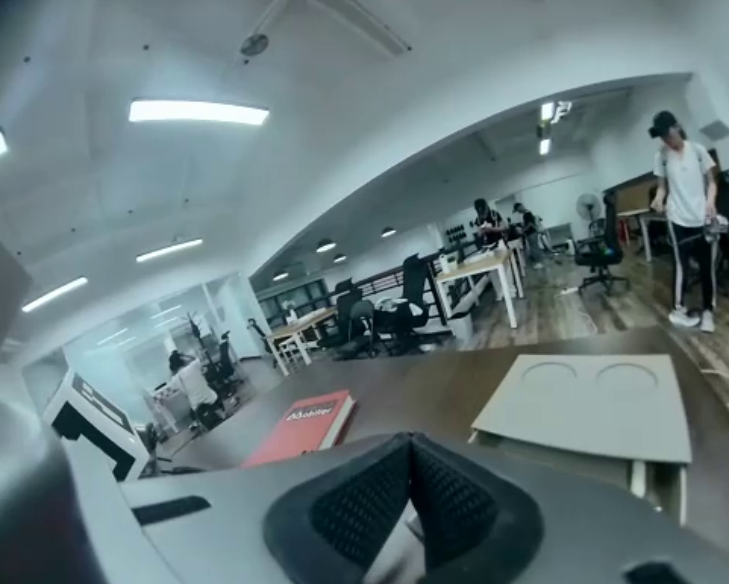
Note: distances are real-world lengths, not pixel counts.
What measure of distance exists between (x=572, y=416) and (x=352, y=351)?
7.302 ft

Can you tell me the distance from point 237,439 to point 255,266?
5.092 meters

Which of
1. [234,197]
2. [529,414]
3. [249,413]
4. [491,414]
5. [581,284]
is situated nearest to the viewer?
[529,414]

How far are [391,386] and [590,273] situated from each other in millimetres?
3821

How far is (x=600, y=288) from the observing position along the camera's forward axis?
1862mm

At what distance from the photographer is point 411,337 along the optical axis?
257.4cm

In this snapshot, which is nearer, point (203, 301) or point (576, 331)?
point (576, 331)

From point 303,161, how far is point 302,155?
9.1 cm

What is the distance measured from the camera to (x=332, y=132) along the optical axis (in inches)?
110.59

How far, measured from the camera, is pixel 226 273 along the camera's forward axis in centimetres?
489.5

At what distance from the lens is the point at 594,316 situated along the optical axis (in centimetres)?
145.0

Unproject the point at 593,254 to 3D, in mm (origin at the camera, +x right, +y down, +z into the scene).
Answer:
(2529, -537, 1818)

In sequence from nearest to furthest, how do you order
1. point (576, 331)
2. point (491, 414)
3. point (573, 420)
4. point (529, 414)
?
point (573, 420)
point (529, 414)
point (491, 414)
point (576, 331)

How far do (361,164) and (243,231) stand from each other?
3.363 m

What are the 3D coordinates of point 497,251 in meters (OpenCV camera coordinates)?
(1.702, -0.580, 2.659)

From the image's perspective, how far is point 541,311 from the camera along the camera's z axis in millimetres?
2046

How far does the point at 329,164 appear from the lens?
3017mm

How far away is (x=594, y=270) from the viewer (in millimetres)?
1889

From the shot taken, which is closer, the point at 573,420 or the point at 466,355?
the point at 573,420

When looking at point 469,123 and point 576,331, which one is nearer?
point 576,331

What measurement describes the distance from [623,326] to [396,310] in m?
2.153

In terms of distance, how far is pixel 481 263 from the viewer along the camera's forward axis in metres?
2.265

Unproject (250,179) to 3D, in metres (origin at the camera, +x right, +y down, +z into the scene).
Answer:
(-2.119, -2.069, 4.007)
